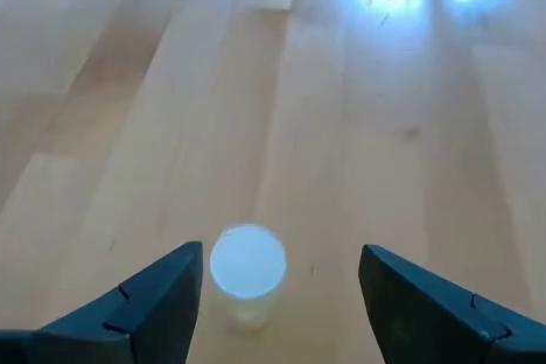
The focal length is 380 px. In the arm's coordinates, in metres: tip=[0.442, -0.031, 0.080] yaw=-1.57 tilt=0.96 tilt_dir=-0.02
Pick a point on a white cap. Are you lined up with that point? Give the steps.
White cap: at (249, 256)
Spot straight below the gripper: (276, 291)
Gap right in the picture ≈ -0.010 m
Gap up in the picture ≈ 0.012 m
Picture right, in the arm's axes = (cos(yaw), sin(yaw)) = (cos(-1.57), sin(-1.57)) = (0.001, -1.000)
Picture up, in the arm's axes = (-sin(yaw), cos(yaw)) = (1.000, 0.001)
Move = gap right · picture right + gap up · picture up = -0.010 · (0.001, -1.000) + 0.012 · (1.000, 0.001) = (0.012, 0.010) m
Target = tip + move = (0.442, -0.031) + (0.012, 0.010) = (0.454, -0.021) m
Distance to move = √(0.012² + 0.010²) = 0.016 m
Lined up (within 0.02 m)? 0.016 < 0.02, so yes
